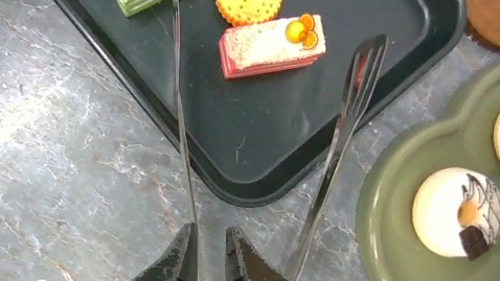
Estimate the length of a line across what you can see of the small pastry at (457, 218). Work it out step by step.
Actual size ~ 6.4 cm
Opposite edges: (453, 257), (464, 170)
Size in pixels = sqrt((464 - 453)**2 + (257 - 170)**2) = 88 px
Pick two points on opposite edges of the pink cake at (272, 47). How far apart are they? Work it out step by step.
Actual size ~ 3.4 cm
Opposite edges: (268, 21), (276, 71)
Size in pixels = sqrt((276 - 268)**2 + (71 - 21)**2) = 51 px
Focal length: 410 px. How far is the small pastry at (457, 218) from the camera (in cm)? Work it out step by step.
Depth = focal length * actual size / size in pixels = 410 * 6.4 / 88 = 29.8 cm
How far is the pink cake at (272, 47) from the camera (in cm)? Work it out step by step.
Depth = focal length * actual size / size in pixels = 410 * 3.4 / 51 = 27.3 cm
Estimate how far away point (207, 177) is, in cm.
27.6
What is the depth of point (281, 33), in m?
0.27
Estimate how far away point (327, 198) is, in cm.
31.1
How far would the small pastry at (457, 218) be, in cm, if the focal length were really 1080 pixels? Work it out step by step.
Depth = focal length * actual size / size in pixels = 1080 * 6.4 / 88 = 78.5 cm
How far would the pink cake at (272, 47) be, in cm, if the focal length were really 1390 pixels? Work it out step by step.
Depth = focal length * actual size / size in pixels = 1390 * 3.4 / 51 = 92.7 cm
